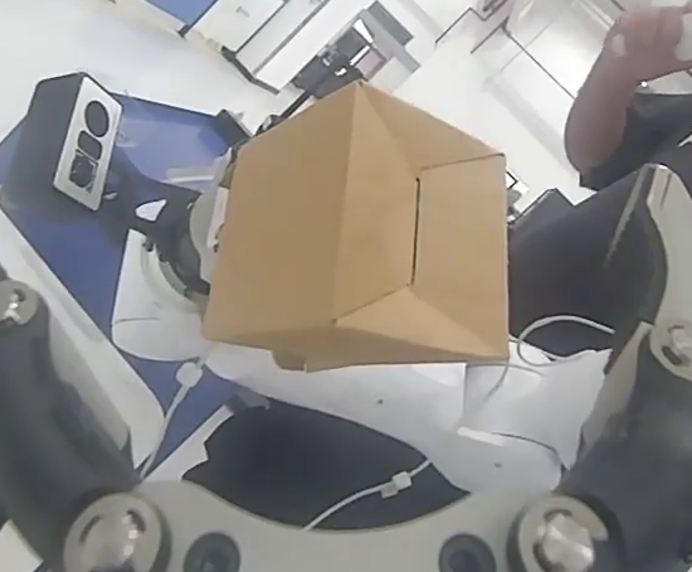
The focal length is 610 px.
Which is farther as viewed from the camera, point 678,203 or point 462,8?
point 462,8

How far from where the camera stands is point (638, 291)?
10.8cm

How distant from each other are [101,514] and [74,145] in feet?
0.818

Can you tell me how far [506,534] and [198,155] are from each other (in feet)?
3.149

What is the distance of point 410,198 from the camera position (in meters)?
0.207

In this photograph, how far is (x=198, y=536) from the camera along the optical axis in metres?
0.069

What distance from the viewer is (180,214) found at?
1.159ft

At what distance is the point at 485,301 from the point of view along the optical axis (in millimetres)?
210

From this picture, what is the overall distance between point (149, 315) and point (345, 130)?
260 mm

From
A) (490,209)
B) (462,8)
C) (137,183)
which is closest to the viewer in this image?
(490,209)

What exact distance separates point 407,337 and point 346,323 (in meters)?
0.022

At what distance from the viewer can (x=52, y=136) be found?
27.2cm

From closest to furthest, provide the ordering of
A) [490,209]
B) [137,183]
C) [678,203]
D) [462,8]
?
1. [678,203]
2. [490,209]
3. [137,183]
4. [462,8]

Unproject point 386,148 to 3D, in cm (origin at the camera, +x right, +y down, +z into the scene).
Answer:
(1.4, -4.7, 20.4)

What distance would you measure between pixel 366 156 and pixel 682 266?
115 mm

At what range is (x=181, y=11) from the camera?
208.03 inches

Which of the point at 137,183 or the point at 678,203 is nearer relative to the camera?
the point at 678,203

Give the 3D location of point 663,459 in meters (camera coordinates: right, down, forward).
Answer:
(0.039, 0.021, 0.078)

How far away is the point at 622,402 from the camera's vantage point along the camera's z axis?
0.087 meters

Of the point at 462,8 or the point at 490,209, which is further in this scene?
the point at 462,8

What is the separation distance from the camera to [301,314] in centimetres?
19.4

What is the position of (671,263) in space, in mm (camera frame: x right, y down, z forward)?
(55, -3, 102)

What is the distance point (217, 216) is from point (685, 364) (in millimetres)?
259
